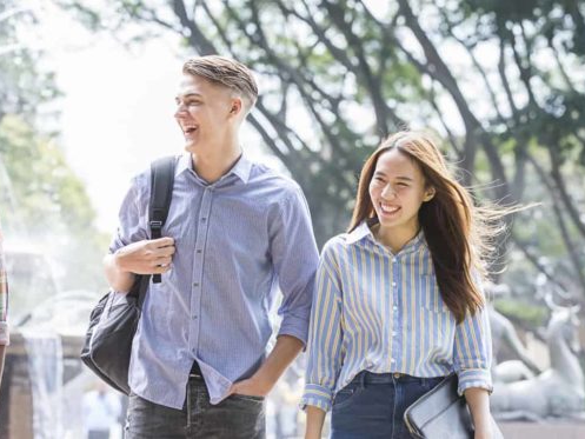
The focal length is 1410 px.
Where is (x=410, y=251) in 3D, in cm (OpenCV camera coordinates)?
(30, 8, 355)

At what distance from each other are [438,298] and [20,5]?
50.4 feet

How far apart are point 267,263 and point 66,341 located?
4345 mm

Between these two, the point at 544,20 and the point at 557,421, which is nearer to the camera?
the point at 557,421

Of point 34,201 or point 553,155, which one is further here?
point 34,201

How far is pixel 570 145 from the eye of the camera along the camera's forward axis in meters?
20.9

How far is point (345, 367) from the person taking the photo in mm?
3458

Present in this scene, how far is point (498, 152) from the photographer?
22754mm

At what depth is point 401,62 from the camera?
23.5 metres

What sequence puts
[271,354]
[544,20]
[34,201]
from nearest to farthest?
[271,354], [544,20], [34,201]

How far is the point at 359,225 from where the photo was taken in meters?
3.63

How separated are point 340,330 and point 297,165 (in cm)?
1841

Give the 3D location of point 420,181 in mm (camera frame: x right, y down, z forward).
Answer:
(323, -95, 3558)

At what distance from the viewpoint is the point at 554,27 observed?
67.0ft

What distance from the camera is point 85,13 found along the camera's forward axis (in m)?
22.0

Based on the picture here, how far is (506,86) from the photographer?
70.2ft

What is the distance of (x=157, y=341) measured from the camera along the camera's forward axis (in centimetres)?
345

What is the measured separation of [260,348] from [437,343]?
43 centimetres

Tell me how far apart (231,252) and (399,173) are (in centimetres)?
47

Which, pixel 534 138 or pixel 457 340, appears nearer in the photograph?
pixel 457 340

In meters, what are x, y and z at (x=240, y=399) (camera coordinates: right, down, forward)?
(-0.13, 0.43, 3.39)

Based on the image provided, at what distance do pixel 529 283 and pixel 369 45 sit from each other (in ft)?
52.0

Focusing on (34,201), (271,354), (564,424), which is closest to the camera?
(271,354)
